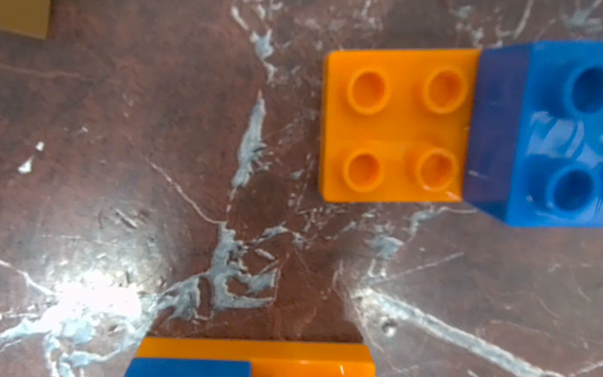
For this image, determine the depth of the spot at pixel x=51, y=141.
Roughly 10.5 cm.

If I'm looking through this camera, how far away is the spot at pixel x=252, y=252?
About 11.6 cm from the camera.

Give me the depth of the spot at pixel x=521, y=135.
8.7 cm, roughly.

What's the camera's distance to the spot at pixel x=198, y=223?
It's roughly 11.3 cm from the lens.

The spot at pixel x=387, y=192 or the spot at pixel x=404, y=324, farther from camera?
It would be the spot at pixel x=404, y=324.

Check whether the distance from the camera to the spot at pixel x=273, y=149 is below 20 cm. Return a boolean.
True

